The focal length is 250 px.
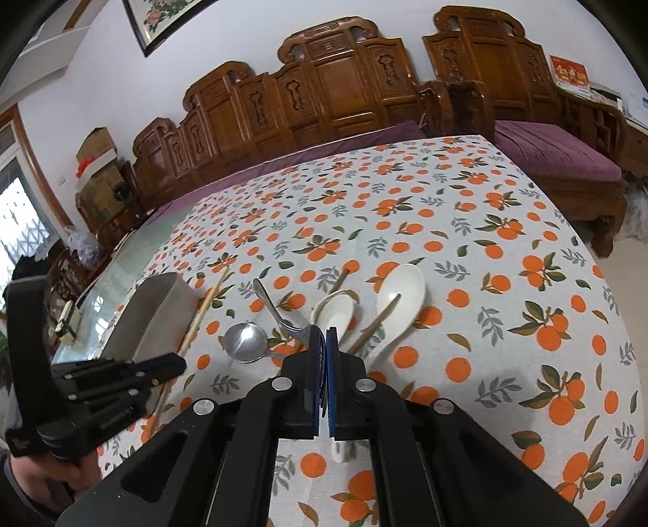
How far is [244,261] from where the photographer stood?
36.6cm

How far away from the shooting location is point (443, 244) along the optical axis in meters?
0.259

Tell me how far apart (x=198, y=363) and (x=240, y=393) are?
80mm

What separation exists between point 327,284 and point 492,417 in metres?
0.211

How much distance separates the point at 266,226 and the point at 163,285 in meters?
0.205

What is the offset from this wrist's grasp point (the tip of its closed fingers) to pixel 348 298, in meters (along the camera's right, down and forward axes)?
(0.023, -0.014, 0.095)

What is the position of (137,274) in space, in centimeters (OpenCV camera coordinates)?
(-49.8, 0.3, 53.7)

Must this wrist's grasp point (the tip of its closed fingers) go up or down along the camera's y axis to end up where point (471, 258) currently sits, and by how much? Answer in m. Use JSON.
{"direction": "up", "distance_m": 0.053}

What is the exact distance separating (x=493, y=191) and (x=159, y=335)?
1.641 ft

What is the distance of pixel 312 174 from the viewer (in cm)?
53.4

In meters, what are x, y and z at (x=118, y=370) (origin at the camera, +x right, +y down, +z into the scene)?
(-0.170, 0.081, 0.144)

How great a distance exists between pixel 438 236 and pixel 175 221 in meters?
0.762

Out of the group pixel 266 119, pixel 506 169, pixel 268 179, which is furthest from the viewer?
pixel 266 119

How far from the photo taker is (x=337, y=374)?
0.088 m

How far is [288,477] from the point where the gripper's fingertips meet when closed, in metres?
0.124

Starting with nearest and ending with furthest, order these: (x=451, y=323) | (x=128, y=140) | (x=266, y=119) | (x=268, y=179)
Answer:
(x=451, y=323)
(x=268, y=179)
(x=266, y=119)
(x=128, y=140)

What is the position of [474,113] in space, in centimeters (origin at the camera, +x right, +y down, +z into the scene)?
(45.1, -47.6, 52.7)

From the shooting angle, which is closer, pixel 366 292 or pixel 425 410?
pixel 425 410

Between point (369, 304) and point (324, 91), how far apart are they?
3.895 ft

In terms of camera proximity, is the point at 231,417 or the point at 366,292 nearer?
the point at 231,417

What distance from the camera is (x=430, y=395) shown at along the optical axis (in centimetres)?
15.8

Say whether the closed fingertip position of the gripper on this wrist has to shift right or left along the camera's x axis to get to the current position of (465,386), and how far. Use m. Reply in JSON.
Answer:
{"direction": "right", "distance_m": 0.106}

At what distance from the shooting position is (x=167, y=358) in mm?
175

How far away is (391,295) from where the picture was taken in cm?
22.6

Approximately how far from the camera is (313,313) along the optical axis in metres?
0.238

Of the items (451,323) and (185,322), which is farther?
(185,322)

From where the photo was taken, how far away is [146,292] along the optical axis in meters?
0.346
